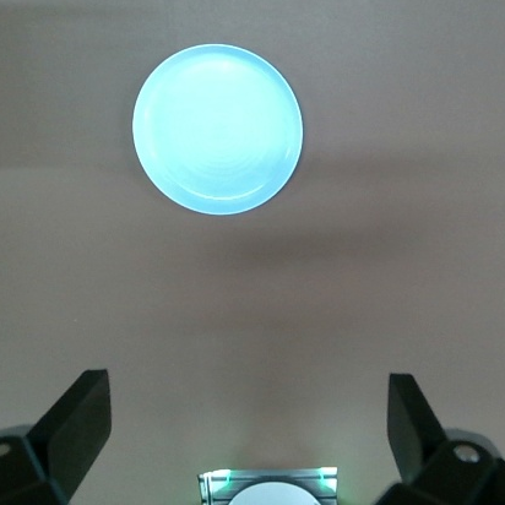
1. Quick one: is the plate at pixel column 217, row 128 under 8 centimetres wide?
No.
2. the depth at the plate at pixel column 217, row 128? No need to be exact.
53 centimetres.
